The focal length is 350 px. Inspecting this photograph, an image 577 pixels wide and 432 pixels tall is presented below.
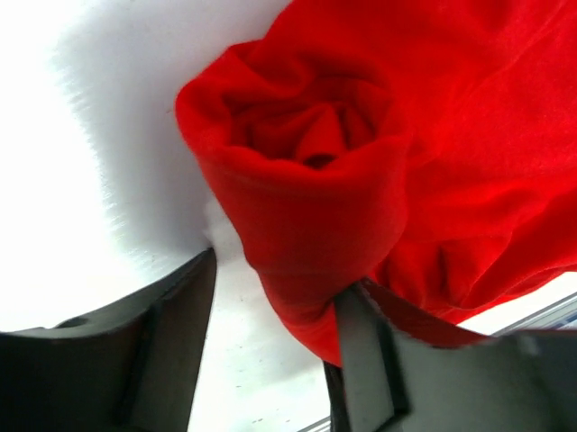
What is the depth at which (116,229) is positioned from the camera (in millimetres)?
127

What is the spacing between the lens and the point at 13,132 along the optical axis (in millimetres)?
95

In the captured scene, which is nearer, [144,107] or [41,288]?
[144,107]

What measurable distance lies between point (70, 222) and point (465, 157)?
0.492 feet

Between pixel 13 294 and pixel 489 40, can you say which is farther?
pixel 13 294

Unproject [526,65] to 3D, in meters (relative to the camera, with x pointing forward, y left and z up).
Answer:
(0.124, -0.085, 0.054)

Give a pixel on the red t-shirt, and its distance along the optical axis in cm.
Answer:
(307, 207), 10.0 cm

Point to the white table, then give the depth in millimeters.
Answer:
(55,224), 118 millimeters

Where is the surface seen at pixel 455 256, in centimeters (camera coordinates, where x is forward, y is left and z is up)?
(18.6, -8.9, -2.0)

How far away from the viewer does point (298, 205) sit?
0.099 metres

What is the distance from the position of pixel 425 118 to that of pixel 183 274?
9.5cm

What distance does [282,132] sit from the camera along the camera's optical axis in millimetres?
108

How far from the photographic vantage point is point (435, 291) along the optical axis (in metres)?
0.201

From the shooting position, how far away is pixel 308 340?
0.160 meters

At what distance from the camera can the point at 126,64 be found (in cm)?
9.2

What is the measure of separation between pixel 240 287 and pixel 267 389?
13.5 cm

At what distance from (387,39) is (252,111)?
0.144 feet

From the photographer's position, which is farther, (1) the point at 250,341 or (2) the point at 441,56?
(1) the point at 250,341

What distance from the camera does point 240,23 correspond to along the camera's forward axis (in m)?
0.094
